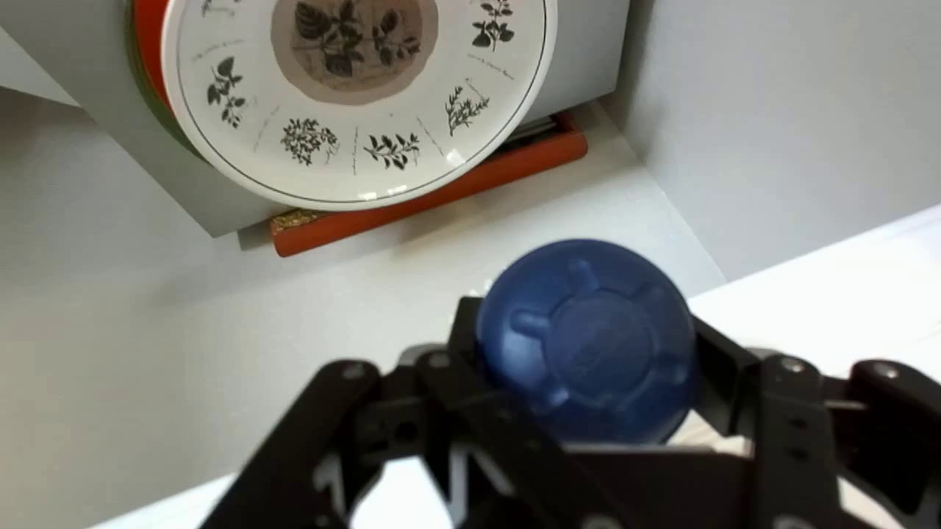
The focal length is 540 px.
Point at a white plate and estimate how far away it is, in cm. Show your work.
Position in the image: (348, 100)
Edges: (171, 105), (530, 105)
Apparent size = 530 - 171 = 359 px
True size ≈ 33.6 cm
Depth = focal length * true size / apparent size = 540 * 33.6 / 359 = 50.5 cm
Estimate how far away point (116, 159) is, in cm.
82.3
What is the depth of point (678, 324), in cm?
13.3
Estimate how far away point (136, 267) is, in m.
0.72
